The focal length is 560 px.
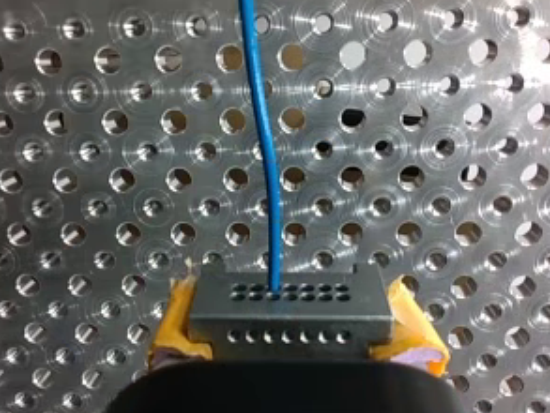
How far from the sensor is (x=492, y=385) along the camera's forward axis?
211 mm

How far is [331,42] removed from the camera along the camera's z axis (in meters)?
0.181

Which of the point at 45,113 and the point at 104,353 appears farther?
the point at 104,353

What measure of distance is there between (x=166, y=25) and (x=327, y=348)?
0.395 ft

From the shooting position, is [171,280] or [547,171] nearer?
[547,171]

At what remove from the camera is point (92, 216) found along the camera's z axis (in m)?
0.204

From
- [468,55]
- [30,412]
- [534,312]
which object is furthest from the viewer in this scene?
[30,412]

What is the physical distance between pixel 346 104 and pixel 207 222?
63 millimetres

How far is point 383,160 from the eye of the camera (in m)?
0.191

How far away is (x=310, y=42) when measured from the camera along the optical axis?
18.2 cm

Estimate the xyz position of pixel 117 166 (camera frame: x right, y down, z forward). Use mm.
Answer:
(-55, -14, 198)

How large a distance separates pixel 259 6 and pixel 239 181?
58 mm

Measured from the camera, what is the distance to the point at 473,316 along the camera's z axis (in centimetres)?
20.4

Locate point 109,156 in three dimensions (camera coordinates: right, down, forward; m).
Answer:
(-0.057, -0.017, 0.197)

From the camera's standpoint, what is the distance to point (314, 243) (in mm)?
200

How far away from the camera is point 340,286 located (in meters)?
0.123

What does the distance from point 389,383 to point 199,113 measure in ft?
0.432
